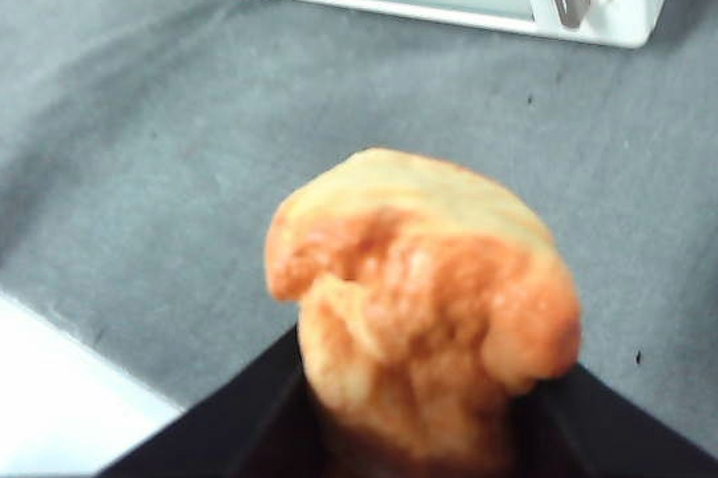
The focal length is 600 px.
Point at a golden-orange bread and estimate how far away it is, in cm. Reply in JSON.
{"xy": [419, 294], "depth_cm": 7.5}
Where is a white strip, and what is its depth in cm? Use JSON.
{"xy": [40, 413], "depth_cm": 40.4}
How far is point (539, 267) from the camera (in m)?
0.08
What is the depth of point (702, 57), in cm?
34.9
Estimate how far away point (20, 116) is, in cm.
55.4
